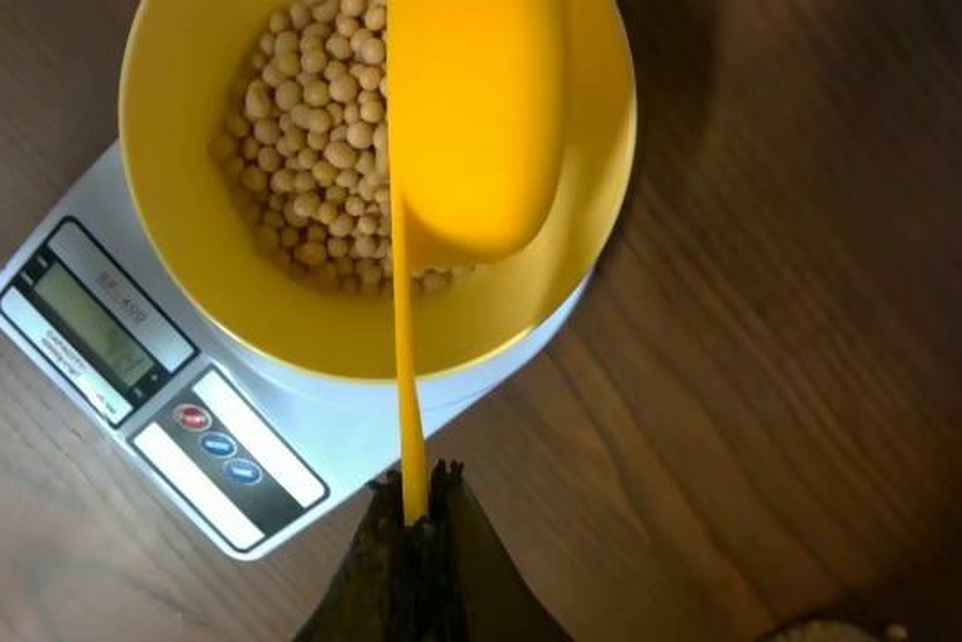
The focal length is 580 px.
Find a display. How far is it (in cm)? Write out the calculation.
Pixel: (59, 291)
Edges: (44, 274), (140, 375)
Size in the image = √((140 - 44)² + (375 - 274)²) = 139 px
Real size ≈ 5.1 cm
Distance = focal length × real size / size in the image = 580 × 5.1 / 139 = 21.3 cm
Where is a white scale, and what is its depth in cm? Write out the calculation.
Pixel: (260, 439)
Edges: (36, 228), (343, 499)
Size in the image = √((343 - 36)² + (499 - 228)²) = 409 px
Real size ≈ 15.2 cm
Distance = focal length × real size / size in the image = 580 × 15.2 / 409 = 21.6 cm
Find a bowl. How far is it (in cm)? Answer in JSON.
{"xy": [325, 332], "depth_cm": 15.9}
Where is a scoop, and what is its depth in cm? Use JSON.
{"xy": [474, 59], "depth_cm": 9.8}
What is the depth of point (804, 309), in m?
0.217
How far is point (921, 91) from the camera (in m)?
0.197
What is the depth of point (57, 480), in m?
0.256
